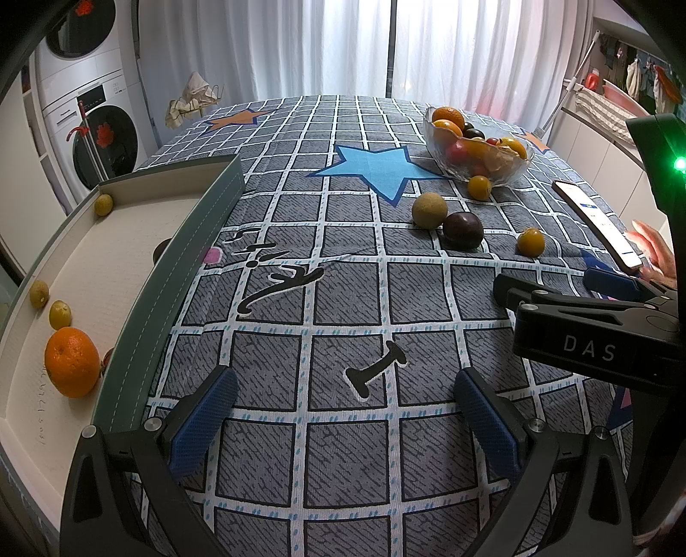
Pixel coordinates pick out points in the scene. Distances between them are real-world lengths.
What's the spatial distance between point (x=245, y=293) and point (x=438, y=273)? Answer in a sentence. The 3D distance between point (x=245, y=293) and point (x=438, y=273) comes to 0.112 m.
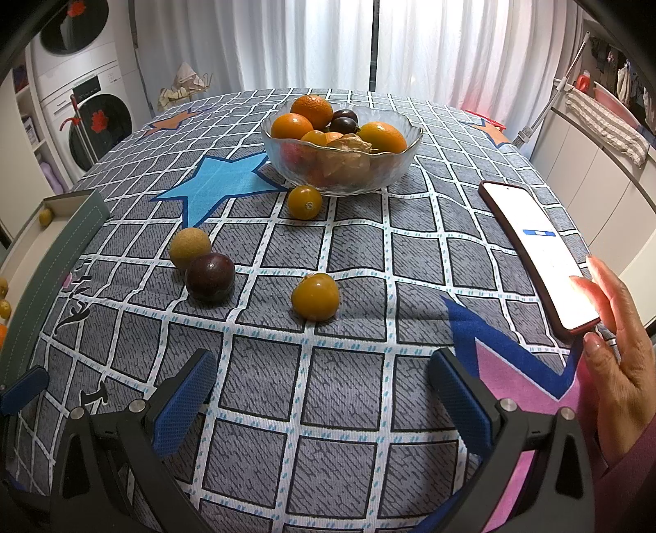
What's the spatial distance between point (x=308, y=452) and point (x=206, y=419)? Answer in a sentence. The 3D distance between point (x=308, y=452) and point (x=206, y=419) comes to 0.049 m.
